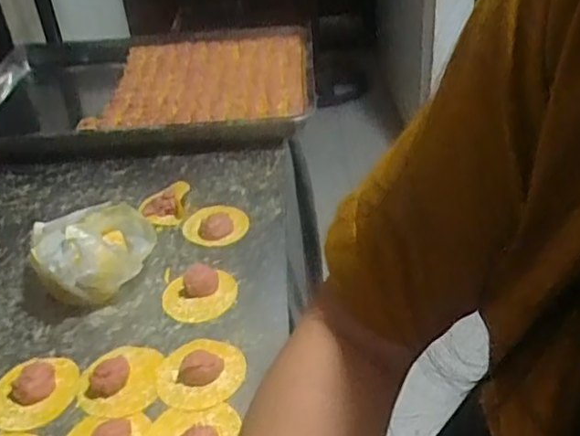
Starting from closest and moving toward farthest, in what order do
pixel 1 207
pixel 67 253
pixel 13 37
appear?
pixel 67 253 < pixel 1 207 < pixel 13 37

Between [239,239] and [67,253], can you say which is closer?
[67,253]

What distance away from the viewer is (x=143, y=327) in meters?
0.676

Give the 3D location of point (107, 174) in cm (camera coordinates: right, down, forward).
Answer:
(-25.9, -6.2, 90.8)

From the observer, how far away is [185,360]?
0.615 meters

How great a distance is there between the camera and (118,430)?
0.559 m

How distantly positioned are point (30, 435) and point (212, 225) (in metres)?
0.319

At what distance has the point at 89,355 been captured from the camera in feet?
2.135

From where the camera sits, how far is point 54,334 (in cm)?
68.3

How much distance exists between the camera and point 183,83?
1096 mm

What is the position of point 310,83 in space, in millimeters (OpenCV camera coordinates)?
(32, -213, 1009)

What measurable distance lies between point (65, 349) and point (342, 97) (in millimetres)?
1395

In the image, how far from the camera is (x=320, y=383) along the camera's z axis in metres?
0.303

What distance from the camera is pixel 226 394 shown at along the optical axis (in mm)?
597

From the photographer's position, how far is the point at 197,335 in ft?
2.148

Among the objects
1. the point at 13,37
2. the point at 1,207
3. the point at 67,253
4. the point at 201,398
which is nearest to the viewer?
the point at 201,398

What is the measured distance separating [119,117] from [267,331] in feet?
1.641

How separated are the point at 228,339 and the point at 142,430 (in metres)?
0.123

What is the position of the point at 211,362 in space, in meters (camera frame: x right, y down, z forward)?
(-0.075, 0.138, 0.610)

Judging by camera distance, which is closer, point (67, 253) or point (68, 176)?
point (67, 253)

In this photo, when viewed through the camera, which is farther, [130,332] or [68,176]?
[68,176]

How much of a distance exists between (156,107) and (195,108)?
68 millimetres

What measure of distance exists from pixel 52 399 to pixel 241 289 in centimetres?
21.9
